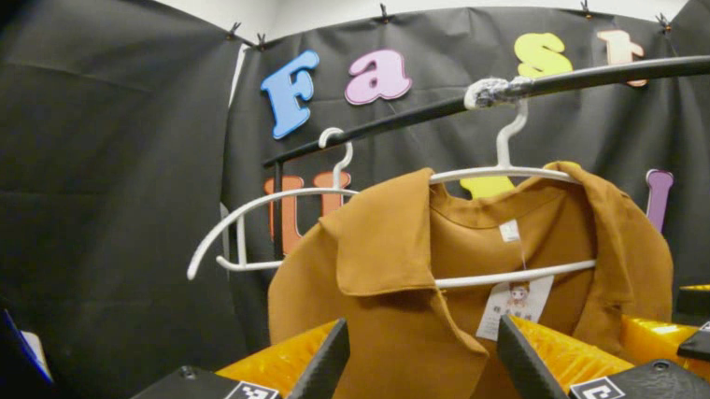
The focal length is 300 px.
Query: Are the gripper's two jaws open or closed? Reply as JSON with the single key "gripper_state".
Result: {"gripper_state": "open"}
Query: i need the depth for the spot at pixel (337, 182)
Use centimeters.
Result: 39.4
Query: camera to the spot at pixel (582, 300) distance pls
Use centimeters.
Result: 17.4
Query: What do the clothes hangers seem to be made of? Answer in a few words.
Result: White plastic
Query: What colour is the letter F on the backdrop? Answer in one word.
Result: Blue
